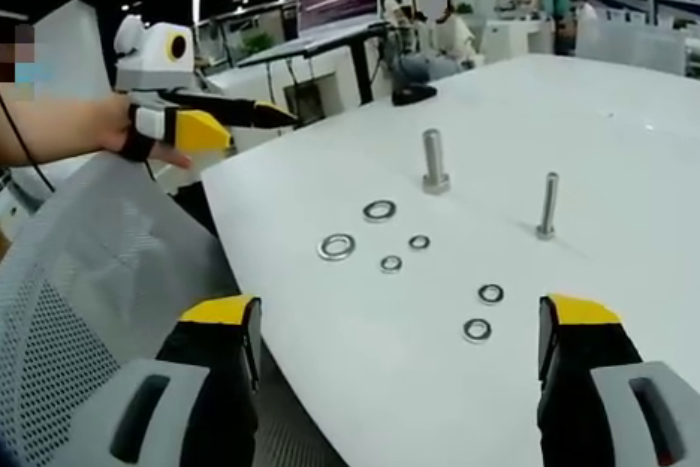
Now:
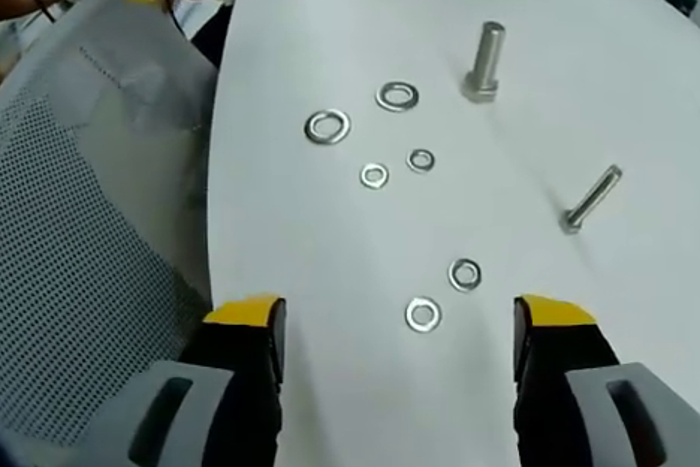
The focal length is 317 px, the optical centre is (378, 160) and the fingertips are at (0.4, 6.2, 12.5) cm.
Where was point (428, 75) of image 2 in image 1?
[394, 188]
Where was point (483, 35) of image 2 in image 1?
[425, 142]
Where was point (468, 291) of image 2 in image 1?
[497, 303]
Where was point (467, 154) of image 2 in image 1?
[449, 227]
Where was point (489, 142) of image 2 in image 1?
[461, 213]
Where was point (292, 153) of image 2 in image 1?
[318, 272]
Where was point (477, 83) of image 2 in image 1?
[434, 178]
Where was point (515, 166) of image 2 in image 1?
[486, 219]
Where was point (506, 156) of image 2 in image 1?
[477, 216]
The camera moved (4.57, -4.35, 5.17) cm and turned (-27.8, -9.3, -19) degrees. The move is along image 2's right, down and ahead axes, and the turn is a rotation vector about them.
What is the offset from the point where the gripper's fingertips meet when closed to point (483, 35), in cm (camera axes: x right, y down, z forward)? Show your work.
Match in image 1: (425, 142)
Lens distortion: too large to triangulate
Depth ≈ 21.3 cm
Right of the camera ≈ 7.8 cm
Down from the camera ≈ -9.3 cm
Offset = (right, down, depth) − fingertips = (7.8, -9.3, 21.3) − (0.4, 6.2, 12.5) = (7.4, -15.5, 8.8) cm
Would closing now pinch that exact spot? no
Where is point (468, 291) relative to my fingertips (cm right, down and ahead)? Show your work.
Match in image 1: (497, 303)
Lens distortion: too large to triangulate
Depth ≈ 16.0 cm
Right of the camera ≈ 5.0 cm
Down from the camera ≈ 7.3 cm
Offset = (right, down, depth) − fingertips = (5.0, 7.3, 16.0) − (0.4, 6.2, 12.5) = (4.6, 1.1, 3.5) cm
Would closing now pinch that exact spot? no
